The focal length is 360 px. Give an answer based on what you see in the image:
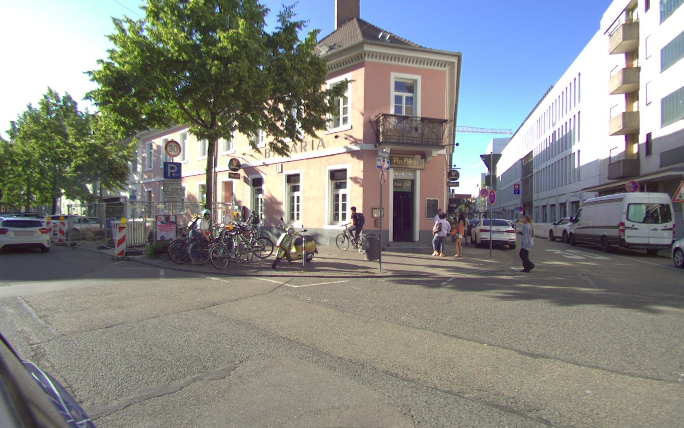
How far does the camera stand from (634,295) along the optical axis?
23.3ft

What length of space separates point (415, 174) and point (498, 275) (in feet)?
22.1

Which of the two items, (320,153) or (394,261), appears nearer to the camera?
(394,261)

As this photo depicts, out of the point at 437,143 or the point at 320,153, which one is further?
the point at 320,153

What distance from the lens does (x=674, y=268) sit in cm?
1131

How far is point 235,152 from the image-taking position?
21193mm

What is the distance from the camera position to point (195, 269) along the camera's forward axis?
1011 centimetres

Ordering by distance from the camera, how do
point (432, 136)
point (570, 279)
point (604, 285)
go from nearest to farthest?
point (604, 285)
point (570, 279)
point (432, 136)

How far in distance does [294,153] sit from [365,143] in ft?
14.3

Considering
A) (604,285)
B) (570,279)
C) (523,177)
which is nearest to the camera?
(604,285)

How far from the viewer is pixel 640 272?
10.1 metres

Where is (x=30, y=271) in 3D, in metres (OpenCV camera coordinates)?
(-7.89, 1.47, 9.14)

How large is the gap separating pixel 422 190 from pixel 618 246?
8.59 meters

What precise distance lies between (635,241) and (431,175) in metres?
8.53

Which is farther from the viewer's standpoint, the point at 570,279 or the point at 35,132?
the point at 35,132

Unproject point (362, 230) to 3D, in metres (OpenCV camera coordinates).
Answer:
(0.98, 0.65, 13.55)

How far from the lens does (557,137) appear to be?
38.8 m

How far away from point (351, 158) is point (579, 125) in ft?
93.2

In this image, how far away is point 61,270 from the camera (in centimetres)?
935

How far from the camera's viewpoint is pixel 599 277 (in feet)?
30.8

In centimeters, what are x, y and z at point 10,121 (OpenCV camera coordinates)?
(-3624, -991, 3954)

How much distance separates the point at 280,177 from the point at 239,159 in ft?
12.8

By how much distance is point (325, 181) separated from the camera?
16.3 meters
